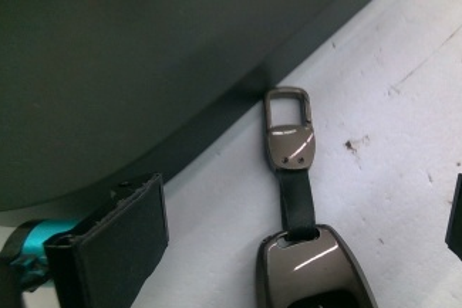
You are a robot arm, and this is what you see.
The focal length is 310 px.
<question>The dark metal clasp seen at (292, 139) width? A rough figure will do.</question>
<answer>2cm</answer>
